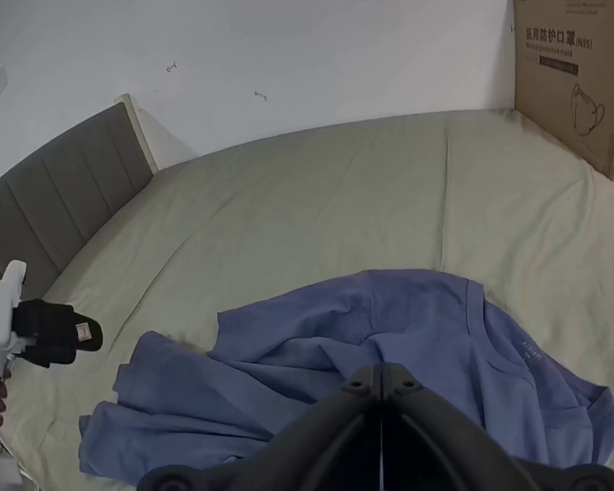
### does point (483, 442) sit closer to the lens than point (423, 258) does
yes

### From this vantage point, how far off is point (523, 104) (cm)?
Maybe 75.9 cm.

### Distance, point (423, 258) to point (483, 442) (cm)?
I get 34.6 cm.

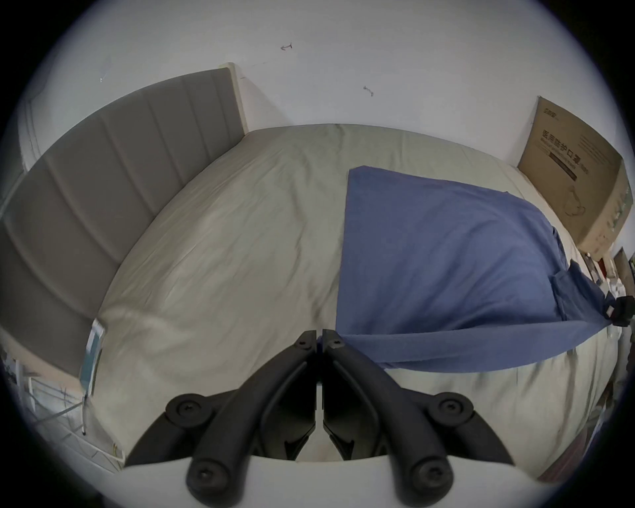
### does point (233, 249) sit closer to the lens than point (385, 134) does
yes

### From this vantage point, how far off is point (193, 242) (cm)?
Maybe 30.1 cm.

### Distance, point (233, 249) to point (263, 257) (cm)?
I get 5.8 cm.

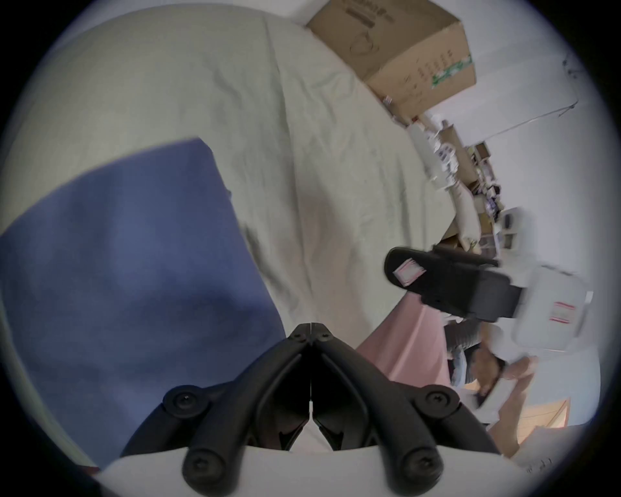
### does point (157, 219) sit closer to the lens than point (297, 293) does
yes

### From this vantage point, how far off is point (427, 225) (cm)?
Maybe 40.0 cm.

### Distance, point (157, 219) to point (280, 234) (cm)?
I get 10.4 cm.

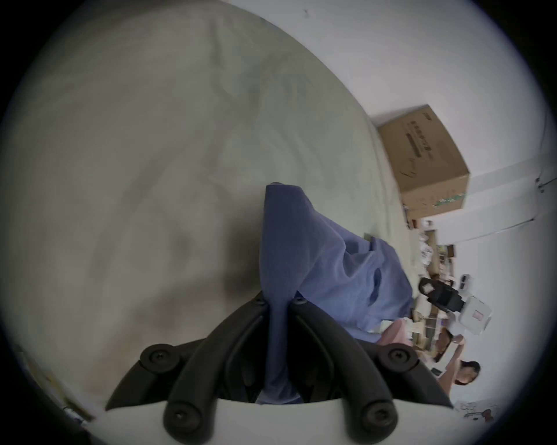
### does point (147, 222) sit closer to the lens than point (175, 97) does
yes

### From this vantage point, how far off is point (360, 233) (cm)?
Maybe 29.4 cm.

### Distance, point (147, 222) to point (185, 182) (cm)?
I get 4.4 cm.

